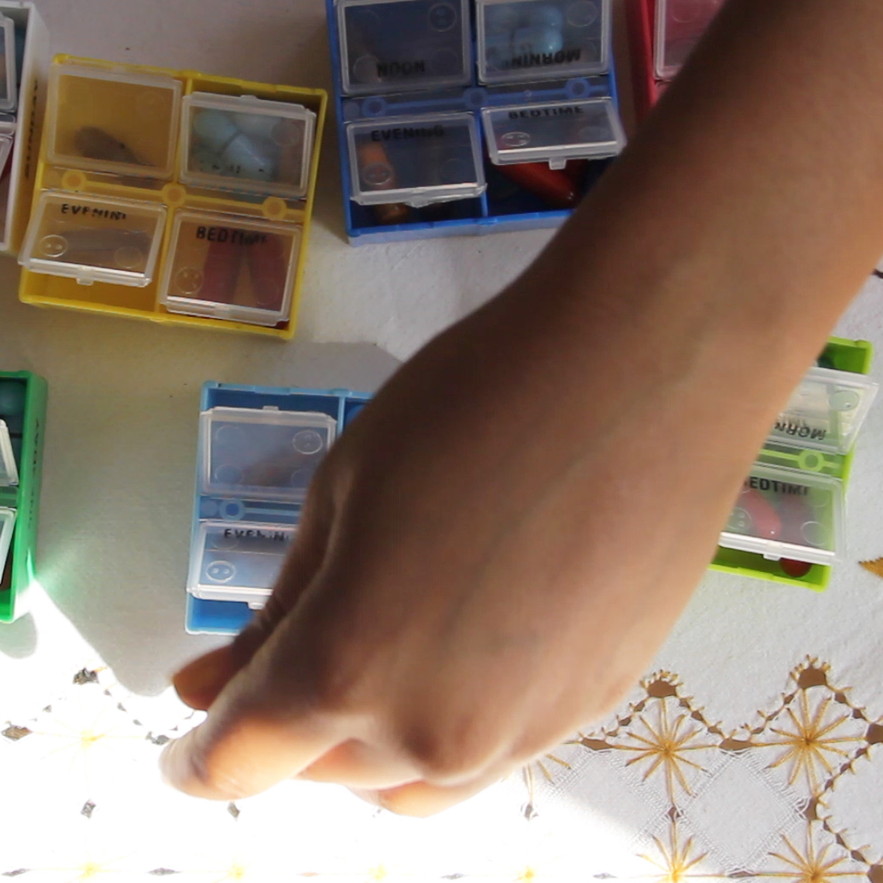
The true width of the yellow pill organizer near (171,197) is six centimetres.
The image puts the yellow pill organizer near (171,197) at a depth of twenty-seven centimetres.
